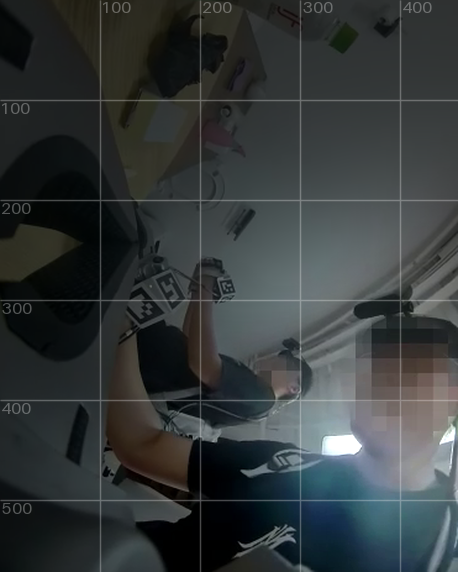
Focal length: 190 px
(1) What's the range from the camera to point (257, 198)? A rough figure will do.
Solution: 126 cm
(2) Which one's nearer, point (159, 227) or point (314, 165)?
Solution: point (314, 165)
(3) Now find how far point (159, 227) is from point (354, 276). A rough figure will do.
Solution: 187 cm
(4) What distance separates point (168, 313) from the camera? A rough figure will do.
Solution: 26 cm
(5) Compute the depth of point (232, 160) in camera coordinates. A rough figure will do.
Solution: 110 cm
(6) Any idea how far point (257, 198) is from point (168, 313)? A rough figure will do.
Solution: 125 cm
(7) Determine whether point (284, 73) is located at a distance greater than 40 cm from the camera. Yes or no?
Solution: yes
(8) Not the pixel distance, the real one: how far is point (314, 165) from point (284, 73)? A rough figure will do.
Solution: 61 cm
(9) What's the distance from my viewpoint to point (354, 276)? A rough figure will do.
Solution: 156 cm
